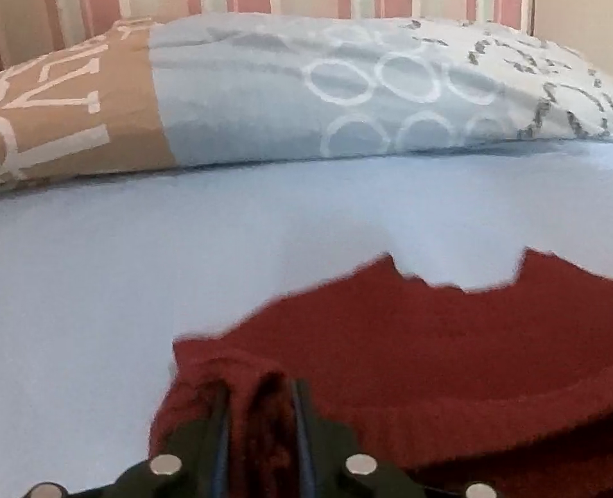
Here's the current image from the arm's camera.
how about the patterned pillow seen at (259, 88), is it farther than 20 centimetres from the camera
Answer yes or no. Not visible? Then just say 'unknown'.
yes
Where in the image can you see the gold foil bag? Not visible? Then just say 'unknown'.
unknown
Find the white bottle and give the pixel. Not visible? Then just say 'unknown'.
unknown
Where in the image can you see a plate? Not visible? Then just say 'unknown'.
unknown
What distance separates the light blue bed seen at (16, 326) from the camera? Roughly is fine. Say it as you would aloud. Not visible? Then just say 'unknown'.
twenty-seven centimetres
